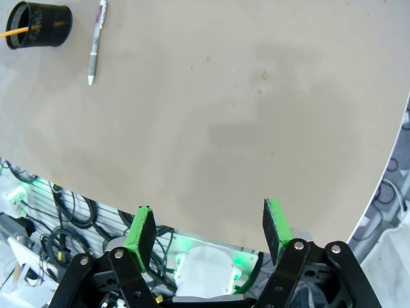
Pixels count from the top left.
| the holder at (38, 24) range from camera (millimeters) | 241 |
| deeper object, the spot at pixel (8, 143) vs the spot at pixel (335, 181) | spot at pixel (8, 143) |
| the spot at pixel (225, 148) camera range (millimeters) | 337 |
